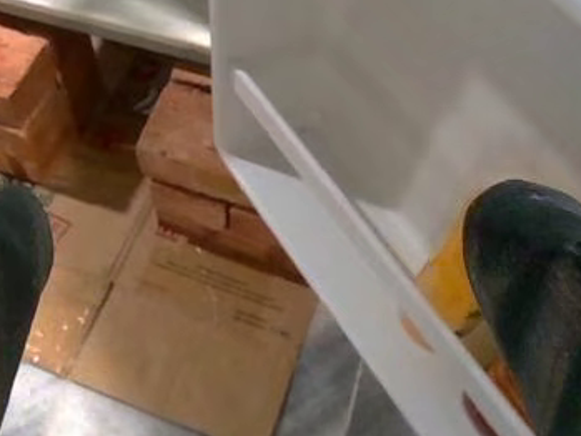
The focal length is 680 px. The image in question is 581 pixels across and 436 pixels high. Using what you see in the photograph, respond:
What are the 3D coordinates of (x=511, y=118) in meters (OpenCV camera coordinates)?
(0.114, -0.052, 0.361)

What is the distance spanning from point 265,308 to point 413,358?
37.5 centimetres

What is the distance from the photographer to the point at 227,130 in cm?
52.1

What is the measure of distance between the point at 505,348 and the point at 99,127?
892 mm

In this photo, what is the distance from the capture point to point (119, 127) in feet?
3.039

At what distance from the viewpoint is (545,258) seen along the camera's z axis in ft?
0.274

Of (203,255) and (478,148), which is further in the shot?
(203,255)

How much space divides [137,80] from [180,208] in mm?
276

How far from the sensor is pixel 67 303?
2.656 ft

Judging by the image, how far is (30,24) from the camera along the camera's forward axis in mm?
752

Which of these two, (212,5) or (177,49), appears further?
(177,49)

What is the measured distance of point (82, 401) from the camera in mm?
763

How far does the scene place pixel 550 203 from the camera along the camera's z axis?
0.093 meters

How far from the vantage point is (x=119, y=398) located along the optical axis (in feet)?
2.512

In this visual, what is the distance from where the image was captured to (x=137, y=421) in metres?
0.758

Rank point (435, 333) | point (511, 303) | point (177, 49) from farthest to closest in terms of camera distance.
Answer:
point (177, 49)
point (435, 333)
point (511, 303)

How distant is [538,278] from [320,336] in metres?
0.750

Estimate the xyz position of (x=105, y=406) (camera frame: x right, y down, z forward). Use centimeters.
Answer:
(-21.3, 21.7, 76.3)

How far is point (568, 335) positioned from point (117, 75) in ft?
3.064

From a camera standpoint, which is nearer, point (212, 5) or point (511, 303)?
point (511, 303)

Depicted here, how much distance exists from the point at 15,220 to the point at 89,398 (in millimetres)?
738

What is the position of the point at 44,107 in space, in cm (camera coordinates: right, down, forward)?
(-30.1, -13.4, 79.2)

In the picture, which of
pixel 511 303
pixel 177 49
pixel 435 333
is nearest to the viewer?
pixel 511 303
